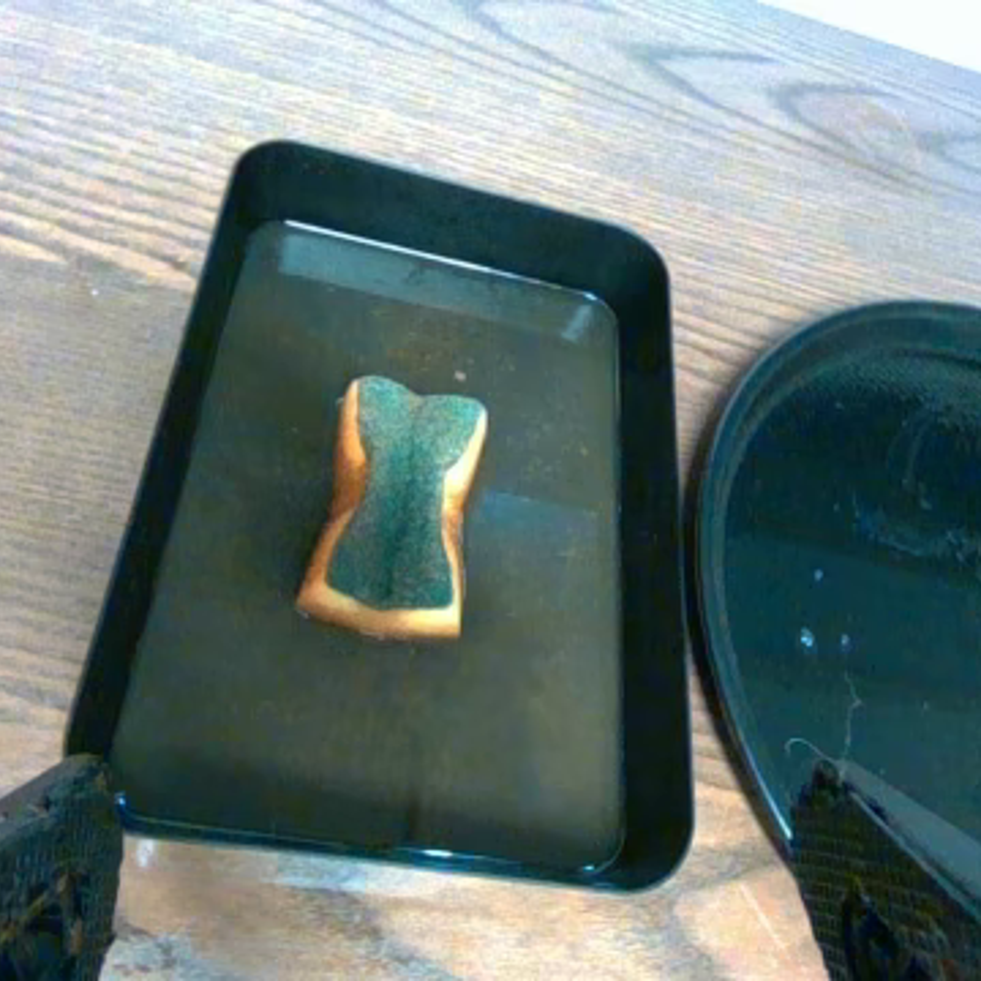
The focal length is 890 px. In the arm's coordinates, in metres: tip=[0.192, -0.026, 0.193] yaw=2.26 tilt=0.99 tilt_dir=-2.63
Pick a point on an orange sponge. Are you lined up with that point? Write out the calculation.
Orange sponge: pixel (396, 513)
Going straight down, the gripper lands at: (275, 918)
Gap right in the image ≈ 0.024 m
Gap up in the image ≈ 0.123 m
Image right, in the arm's axes = (cos(yaw), sin(yaw)) = (cos(2.26), sin(2.26)) = (-0.636, 0.772)
Image up, in the arm's axes = (-sin(yaw), cos(yaw)) = (-0.772, -0.636)
Move = gap right × image right + gap up × image up = 0.024 × (-0.636, 0.772) + 0.123 × (-0.772, -0.636) = (-0.110, -0.060) m
Target = tip + move = (0.192, -0.026) + (-0.110, -0.060) = (0.082, -0.086) m
Length of the move = √((-0.110)² + (-0.060)²) = 0.125 m
Lined up (within 0.02 m)? 0.125 ≥ 0.02, so no
